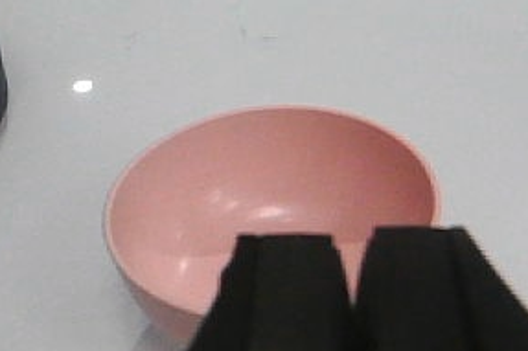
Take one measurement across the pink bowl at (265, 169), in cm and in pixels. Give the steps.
Actual size ≈ 13.3 cm
Edges: (112, 253), (423, 162)
Apparent size = √((423 − 112)² + (253 − 162)²) = 324 px
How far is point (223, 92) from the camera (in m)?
0.547
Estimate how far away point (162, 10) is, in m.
0.645
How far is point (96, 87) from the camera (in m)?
0.553
